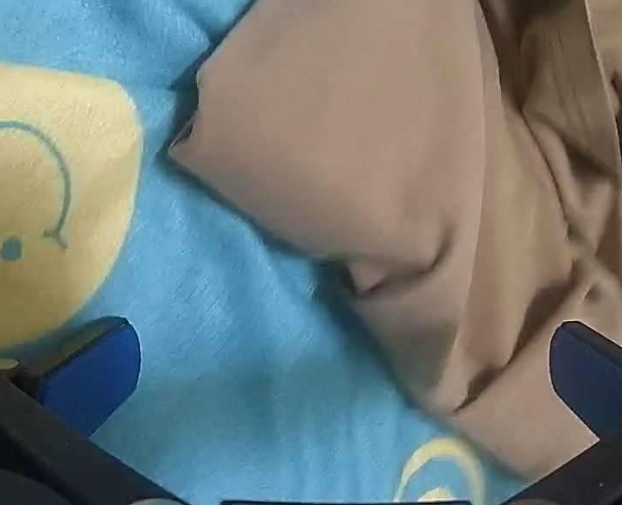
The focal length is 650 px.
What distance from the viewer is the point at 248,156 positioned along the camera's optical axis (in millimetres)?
160

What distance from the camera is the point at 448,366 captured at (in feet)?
0.679

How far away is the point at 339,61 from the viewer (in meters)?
0.177

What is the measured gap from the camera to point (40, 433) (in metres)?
0.080

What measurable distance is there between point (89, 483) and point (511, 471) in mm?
245

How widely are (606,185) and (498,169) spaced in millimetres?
63

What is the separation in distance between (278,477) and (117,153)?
0.103 meters

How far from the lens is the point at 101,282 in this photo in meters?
0.148

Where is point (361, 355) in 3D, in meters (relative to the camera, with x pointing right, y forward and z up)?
(0.016, 0.208, -0.034)

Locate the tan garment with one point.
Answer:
(429,125)

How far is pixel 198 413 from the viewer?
0.166 m

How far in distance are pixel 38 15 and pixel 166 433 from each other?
10.9cm

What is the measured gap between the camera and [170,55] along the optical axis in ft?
0.530

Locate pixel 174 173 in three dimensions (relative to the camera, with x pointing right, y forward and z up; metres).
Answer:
(-0.035, 0.163, 0.020)

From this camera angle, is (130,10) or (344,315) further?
(344,315)

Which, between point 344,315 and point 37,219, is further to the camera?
point 344,315

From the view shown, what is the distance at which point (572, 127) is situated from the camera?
236 millimetres
